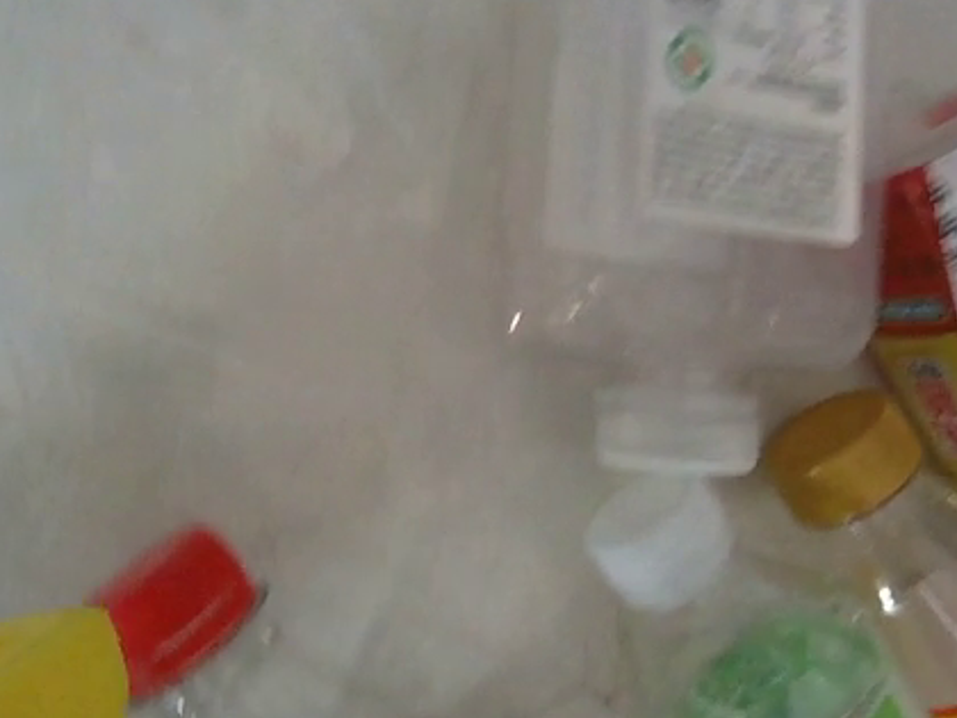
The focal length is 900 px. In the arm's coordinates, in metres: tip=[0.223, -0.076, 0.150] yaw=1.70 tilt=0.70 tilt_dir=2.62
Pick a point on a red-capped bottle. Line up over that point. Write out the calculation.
Red-capped bottle: pixel (183, 593)
Where the gripper would land: (311, 508)
Offset right in the image ≈ -0.029 m
Offset up in the image ≈ -0.009 m
Image right, in the arm's axes = (cos(yaw), sin(yaw)) = (cos(1.70), sin(1.70)) = (-0.129, 0.992)
Image up, in the arm's axes = (-sin(yaw), cos(yaw)) = (-0.992, -0.129)
Move = offset right · image right + offset up · image up = -0.029 · (-0.129, 0.992) + (-0.009) · (-0.992, -0.129) = (0.013, -0.028) m
Target = tip + move = (0.223, -0.076) + (0.013, -0.028) = (0.236, -0.104) m
Distance to move = √(0.013² + (-0.028)²) = 0.031 m
Lined up before moving (within 0.02 m)? 0.031 ≥ 0.02, so no
